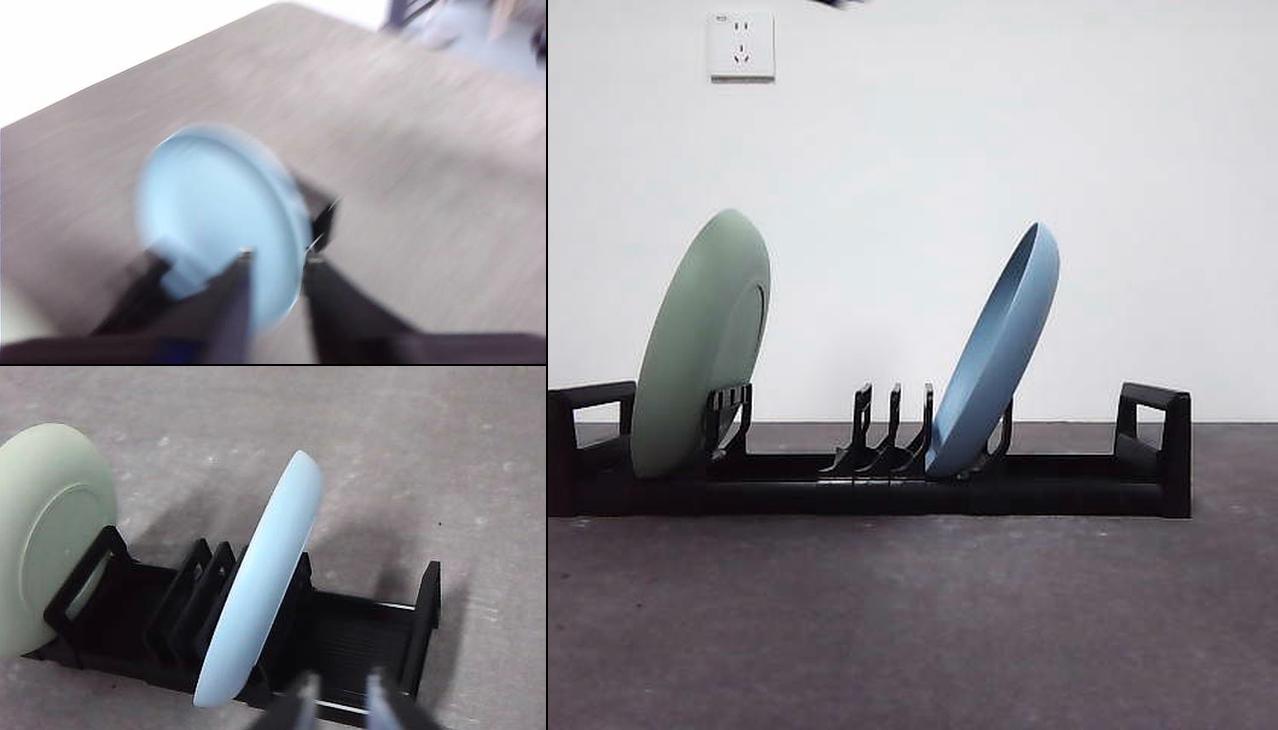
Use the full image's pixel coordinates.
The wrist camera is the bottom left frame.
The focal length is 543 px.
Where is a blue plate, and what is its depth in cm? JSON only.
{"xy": [256, 583], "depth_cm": 30.6}
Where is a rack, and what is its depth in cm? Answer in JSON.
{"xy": [360, 636], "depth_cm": 47.4}
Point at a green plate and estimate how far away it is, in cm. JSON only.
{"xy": [25, 540], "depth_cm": 39.3}
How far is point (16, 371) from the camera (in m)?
0.86
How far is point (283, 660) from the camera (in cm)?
46.1
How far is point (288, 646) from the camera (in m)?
0.47
